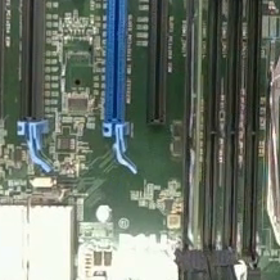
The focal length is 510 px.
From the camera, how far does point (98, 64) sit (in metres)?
0.259

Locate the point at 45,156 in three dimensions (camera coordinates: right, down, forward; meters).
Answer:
(-0.047, 0.008, 0.264)

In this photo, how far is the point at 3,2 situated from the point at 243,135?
139 millimetres

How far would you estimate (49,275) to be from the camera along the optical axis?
0.259m

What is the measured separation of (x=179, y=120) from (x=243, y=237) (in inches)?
2.71

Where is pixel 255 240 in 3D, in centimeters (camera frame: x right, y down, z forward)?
(6.0, 5.2, 26.0)

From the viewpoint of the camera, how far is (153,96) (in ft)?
0.840

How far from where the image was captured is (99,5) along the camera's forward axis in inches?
10.08

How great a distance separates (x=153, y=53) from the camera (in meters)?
0.255

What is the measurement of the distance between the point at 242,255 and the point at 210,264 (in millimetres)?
124

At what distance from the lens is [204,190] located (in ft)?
0.851

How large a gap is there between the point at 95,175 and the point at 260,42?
10.8cm

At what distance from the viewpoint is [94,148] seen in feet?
0.860

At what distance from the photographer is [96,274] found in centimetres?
26.8

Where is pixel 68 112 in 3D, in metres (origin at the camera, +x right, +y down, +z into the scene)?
(-0.036, -0.014, 0.261)

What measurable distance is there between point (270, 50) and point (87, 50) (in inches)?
3.66

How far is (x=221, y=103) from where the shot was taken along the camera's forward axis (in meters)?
0.256
